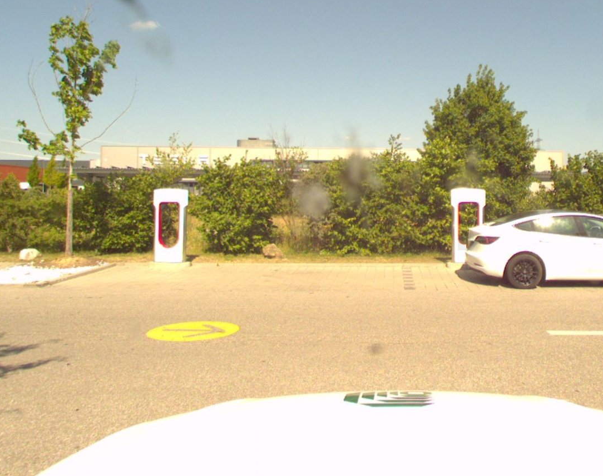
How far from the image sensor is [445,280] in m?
10.6

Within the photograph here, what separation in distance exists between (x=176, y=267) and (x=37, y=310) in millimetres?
4844

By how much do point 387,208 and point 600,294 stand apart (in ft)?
22.1

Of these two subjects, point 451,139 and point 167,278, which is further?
point 451,139

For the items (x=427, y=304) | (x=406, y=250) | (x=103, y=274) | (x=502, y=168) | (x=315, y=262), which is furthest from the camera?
(x=502, y=168)

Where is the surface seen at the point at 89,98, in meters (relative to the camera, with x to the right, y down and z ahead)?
(-4.90, -3.32, 13.48)

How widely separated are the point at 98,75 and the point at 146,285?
580 cm

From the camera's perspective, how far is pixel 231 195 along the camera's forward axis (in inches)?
630

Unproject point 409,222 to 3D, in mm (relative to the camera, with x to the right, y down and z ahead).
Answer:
(3126, -438, 14971)

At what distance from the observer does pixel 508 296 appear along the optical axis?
8.83 meters

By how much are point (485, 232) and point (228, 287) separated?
16.3ft

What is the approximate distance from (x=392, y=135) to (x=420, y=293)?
25759 millimetres

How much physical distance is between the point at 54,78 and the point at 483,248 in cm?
1072

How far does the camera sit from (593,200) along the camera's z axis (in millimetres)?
13417

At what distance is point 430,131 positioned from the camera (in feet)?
55.4

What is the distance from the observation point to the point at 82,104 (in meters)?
13.9

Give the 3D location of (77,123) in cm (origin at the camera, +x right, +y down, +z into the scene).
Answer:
(-526, -278, 1378)

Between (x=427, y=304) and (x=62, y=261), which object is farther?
(x=62, y=261)

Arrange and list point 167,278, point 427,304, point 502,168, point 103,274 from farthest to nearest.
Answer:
point 502,168, point 103,274, point 167,278, point 427,304

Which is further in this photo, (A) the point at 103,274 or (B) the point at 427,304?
(A) the point at 103,274

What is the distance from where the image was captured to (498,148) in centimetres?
1600

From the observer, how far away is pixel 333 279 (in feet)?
36.2

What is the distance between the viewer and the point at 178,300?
912 centimetres
